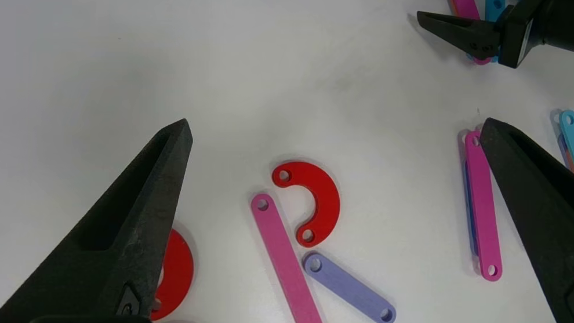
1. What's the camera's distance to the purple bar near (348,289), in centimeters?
about 29.7 cm
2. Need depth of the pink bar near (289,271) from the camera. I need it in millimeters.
about 289 mm
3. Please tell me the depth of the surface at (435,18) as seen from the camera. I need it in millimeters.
about 309 mm
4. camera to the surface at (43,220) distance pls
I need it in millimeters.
about 272 mm
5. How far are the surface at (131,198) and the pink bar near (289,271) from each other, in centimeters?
about 21.4 cm
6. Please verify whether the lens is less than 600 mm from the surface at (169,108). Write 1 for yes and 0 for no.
1
